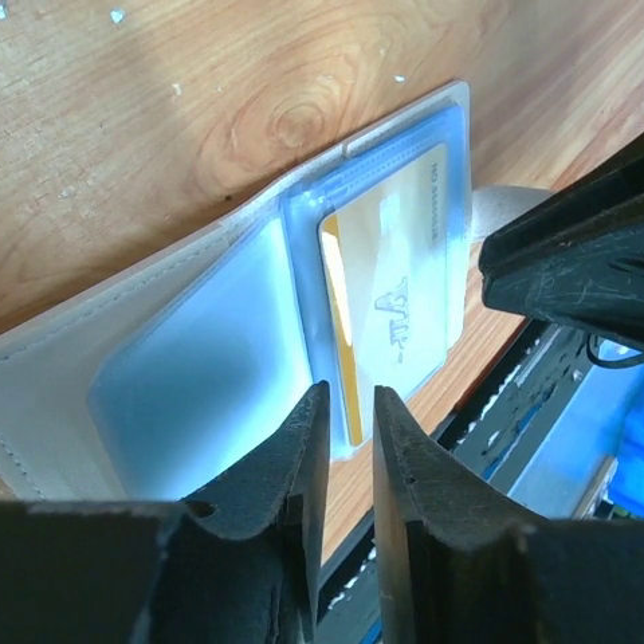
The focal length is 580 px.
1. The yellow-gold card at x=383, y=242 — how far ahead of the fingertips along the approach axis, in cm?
Around 4.2 cm.
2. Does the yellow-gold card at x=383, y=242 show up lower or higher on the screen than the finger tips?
Higher.
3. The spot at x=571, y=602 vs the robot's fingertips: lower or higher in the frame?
Lower.
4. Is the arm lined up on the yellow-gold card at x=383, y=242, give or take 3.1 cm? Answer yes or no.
Yes.
